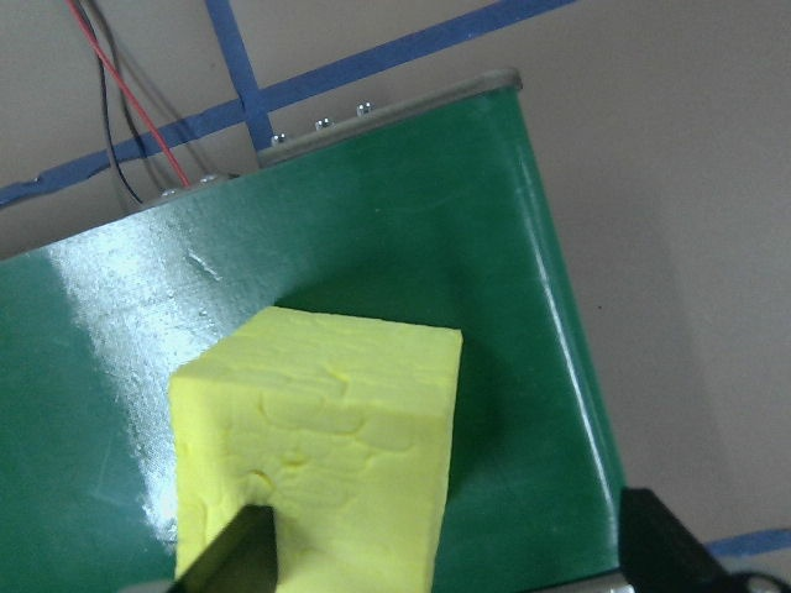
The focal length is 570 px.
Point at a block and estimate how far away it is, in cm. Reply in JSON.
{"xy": [315, 451], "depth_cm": 12.8}
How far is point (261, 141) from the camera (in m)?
0.24
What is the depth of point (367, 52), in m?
0.23
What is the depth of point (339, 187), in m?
0.17
